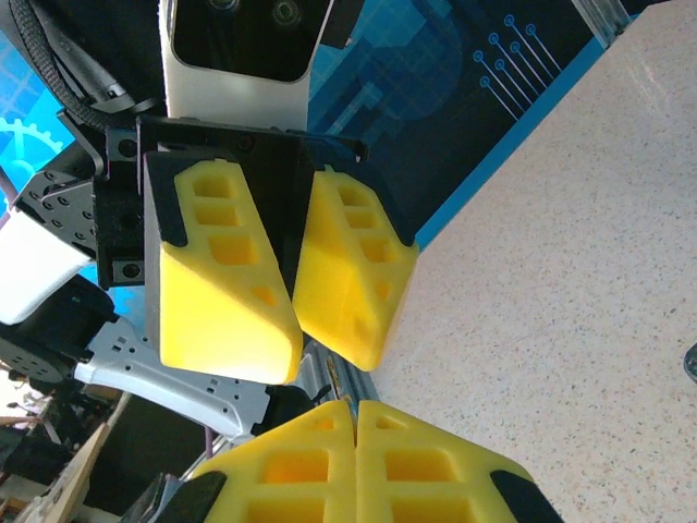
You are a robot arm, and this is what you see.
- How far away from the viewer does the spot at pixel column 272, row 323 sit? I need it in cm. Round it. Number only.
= 9
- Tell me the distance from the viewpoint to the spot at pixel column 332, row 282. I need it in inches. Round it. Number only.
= 5
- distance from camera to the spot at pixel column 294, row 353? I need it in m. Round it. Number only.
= 0.09
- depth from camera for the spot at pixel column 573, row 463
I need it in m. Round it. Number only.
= 0.35
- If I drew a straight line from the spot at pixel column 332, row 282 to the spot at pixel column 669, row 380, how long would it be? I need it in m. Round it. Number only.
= 0.34
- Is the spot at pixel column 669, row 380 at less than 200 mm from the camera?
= Nope
